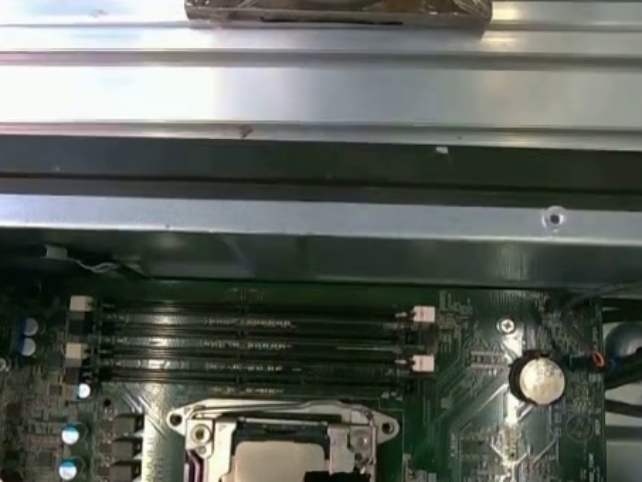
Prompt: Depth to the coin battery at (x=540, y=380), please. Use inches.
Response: 9.7

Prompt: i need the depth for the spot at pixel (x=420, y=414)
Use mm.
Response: 249

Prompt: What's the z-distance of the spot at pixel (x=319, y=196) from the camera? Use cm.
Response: 11.1

